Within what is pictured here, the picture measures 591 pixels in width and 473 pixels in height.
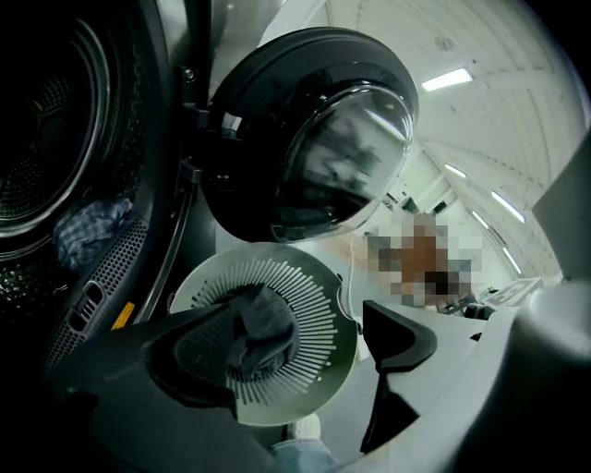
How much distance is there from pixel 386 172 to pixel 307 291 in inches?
14.68

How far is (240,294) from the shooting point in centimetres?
41.1

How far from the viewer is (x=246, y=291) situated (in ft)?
1.35

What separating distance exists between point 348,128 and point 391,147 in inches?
5.28

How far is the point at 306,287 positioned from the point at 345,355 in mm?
204

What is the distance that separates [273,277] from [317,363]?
267 millimetres

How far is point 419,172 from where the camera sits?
453.2cm

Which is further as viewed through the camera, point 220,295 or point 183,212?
point 220,295

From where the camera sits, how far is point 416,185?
15.680 ft

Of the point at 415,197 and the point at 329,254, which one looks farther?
the point at 415,197

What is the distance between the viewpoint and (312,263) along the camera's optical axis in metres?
0.34

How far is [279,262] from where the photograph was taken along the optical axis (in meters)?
0.36

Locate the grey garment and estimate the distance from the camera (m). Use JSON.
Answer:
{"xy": [262, 328], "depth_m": 0.303}

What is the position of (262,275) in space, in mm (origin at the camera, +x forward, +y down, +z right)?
(412, 123, -111)

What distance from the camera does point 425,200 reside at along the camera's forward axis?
488.0 cm

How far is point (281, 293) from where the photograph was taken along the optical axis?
0.48 m

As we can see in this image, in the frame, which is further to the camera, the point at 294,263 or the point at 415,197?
the point at 415,197

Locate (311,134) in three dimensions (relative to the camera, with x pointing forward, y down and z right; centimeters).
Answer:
(12.6, -10.5, 1.3)
